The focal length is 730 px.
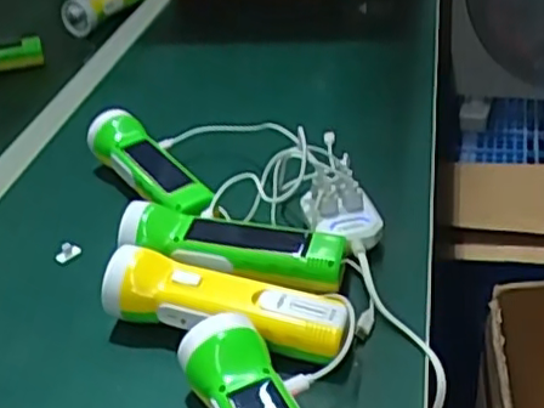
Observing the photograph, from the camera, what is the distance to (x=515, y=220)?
1144 millimetres

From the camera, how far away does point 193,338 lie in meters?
0.446

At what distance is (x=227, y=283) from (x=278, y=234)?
60 millimetres

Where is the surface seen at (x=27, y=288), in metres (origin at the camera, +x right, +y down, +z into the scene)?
(-0.196, 0.068, 0.569)

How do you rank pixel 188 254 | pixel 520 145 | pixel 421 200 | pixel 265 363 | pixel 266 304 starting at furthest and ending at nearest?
pixel 520 145 → pixel 421 200 → pixel 188 254 → pixel 266 304 → pixel 265 363

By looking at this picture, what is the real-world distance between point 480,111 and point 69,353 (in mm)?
873

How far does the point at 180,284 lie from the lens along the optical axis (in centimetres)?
49.1

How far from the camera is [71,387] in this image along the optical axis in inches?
18.76

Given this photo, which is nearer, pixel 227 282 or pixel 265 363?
pixel 265 363

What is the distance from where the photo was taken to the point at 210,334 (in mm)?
443

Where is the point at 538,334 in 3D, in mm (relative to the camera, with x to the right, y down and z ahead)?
(316, 155, 898)

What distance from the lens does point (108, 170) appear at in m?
0.674

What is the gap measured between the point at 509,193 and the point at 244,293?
723 millimetres

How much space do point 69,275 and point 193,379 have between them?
0.187m

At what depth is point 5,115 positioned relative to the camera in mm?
994

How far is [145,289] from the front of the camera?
49.6cm

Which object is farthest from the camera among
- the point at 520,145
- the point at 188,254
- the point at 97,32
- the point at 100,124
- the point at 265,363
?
the point at 520,145

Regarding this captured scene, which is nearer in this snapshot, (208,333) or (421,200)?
(208,333)

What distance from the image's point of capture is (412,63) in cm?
92.3

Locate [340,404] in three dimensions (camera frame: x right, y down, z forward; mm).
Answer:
(42, 124, 454)

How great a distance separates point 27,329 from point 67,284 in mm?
52

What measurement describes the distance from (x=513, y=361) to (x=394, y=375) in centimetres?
51.5

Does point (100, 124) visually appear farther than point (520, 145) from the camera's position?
No
